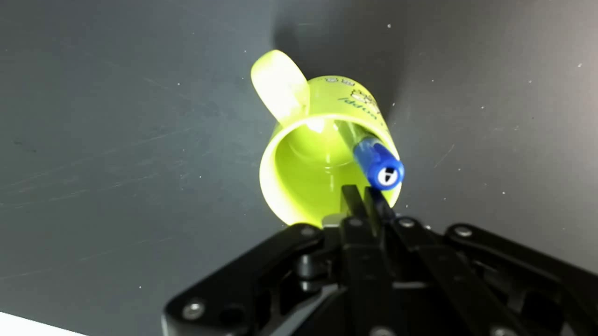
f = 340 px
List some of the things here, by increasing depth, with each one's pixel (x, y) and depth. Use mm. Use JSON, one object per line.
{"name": "blue marker", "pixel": [382, 170], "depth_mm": 157}
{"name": "yellow-green mug", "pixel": [306, 162], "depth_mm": 292}

